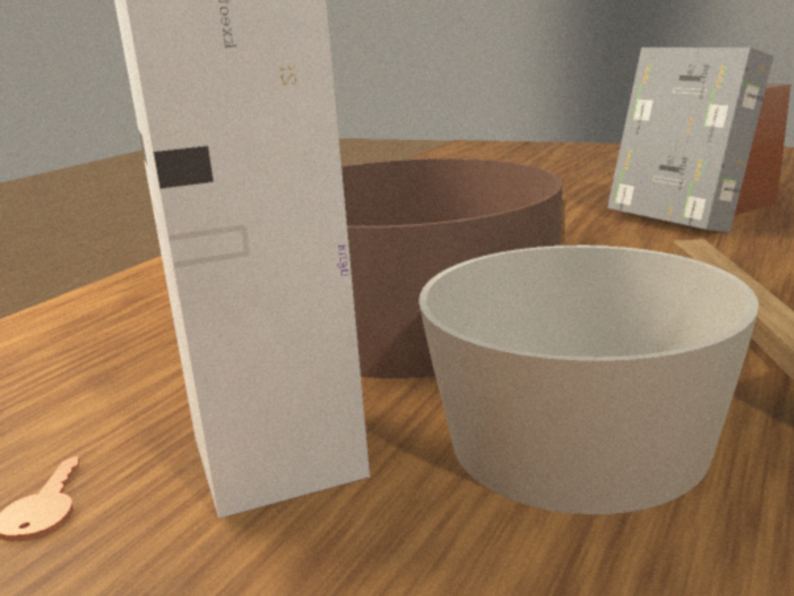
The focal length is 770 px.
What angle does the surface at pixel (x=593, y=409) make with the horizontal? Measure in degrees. 81
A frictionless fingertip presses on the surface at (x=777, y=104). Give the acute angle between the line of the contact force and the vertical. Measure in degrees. 90
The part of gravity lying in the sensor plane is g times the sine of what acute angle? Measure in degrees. 70
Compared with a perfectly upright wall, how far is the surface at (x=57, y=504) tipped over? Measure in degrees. 90
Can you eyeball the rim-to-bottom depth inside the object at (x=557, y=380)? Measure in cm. 6.1
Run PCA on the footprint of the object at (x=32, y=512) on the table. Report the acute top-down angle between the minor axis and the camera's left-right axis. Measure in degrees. 1
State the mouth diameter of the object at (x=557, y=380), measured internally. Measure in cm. 12.1
